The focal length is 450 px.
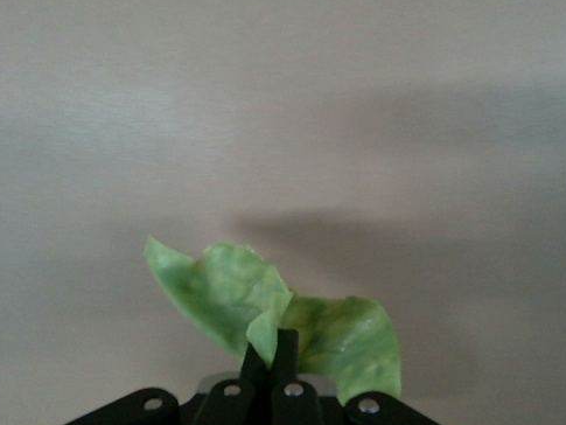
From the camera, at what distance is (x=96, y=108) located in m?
0.251

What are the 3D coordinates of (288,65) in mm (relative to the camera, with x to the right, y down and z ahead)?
(3, -78, 239)

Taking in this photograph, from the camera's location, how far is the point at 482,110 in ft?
0.773

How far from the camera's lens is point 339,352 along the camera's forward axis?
0.162 metres

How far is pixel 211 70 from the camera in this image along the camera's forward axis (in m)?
0.242

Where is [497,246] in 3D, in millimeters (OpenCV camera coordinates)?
(121, 19, 250)

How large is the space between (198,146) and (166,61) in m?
0.048

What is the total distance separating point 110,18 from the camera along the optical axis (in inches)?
9.47

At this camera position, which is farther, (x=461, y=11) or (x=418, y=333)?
(x=418, y=333)

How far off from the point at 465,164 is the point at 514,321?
0.321 feet

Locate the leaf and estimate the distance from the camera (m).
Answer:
(232,292), 0.156 m

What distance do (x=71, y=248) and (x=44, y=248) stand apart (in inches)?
0.64

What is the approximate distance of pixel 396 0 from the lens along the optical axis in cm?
22.8

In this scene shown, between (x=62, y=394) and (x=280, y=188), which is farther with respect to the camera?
(x=62, y=394)

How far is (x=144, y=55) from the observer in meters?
0.243

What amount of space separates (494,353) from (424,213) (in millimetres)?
96

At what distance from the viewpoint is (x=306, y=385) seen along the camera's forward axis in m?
0.122

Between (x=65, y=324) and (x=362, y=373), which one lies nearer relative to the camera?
(x=362, y=373)
